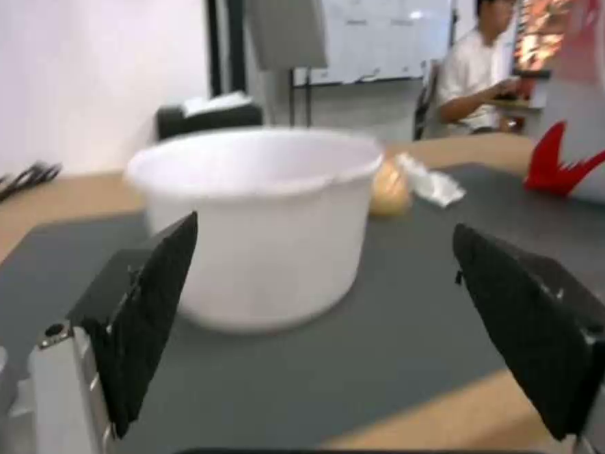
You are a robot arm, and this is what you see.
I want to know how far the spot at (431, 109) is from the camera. ~2.189 meters
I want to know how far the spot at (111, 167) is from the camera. ~0.720 meters
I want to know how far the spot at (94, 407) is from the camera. ~0.069 meters
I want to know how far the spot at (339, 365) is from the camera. ~0.247 meters
